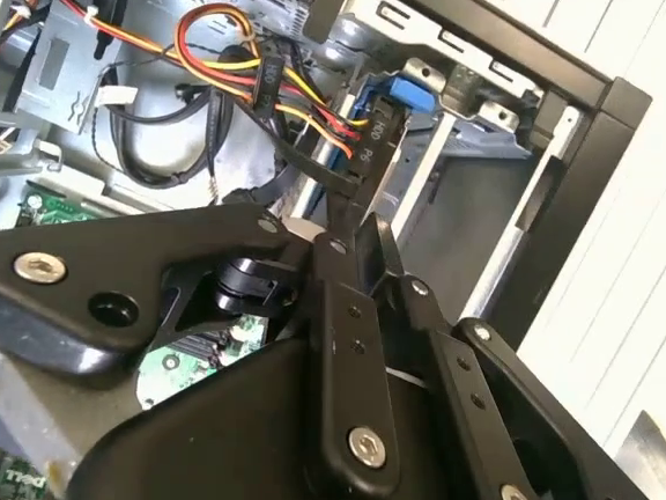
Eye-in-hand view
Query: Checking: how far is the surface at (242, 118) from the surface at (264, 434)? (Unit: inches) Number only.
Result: 11.0
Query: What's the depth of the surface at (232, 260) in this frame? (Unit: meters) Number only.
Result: 0.105
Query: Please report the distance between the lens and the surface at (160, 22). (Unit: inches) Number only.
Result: 11.6
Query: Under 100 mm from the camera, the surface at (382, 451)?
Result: yes
